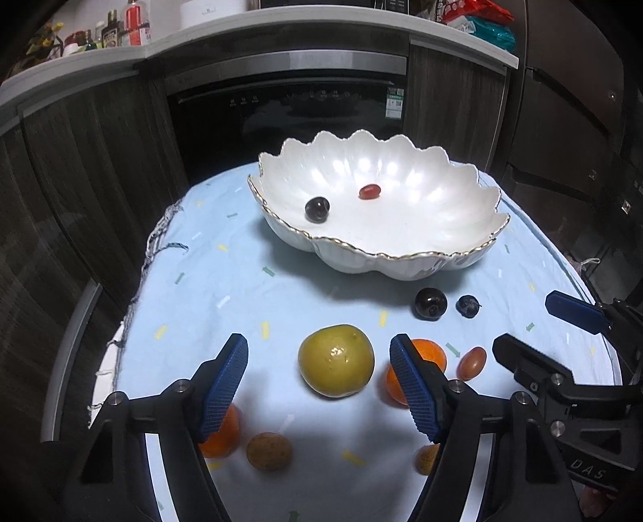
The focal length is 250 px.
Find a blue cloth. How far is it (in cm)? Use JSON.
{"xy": [225, 281], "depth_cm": 21.8}
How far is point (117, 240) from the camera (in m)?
0.36
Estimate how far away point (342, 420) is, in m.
0.14
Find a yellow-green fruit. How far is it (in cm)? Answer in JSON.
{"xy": [335, 360], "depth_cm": 12.8}
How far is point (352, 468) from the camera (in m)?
0.11
